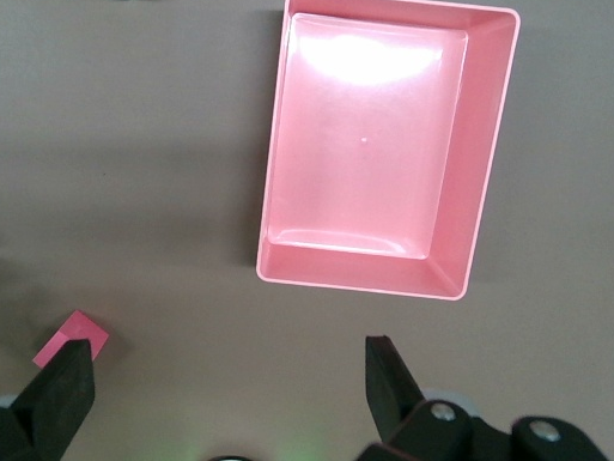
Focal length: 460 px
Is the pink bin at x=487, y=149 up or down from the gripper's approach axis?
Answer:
up
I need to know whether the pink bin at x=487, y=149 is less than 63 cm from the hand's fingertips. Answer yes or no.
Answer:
yes
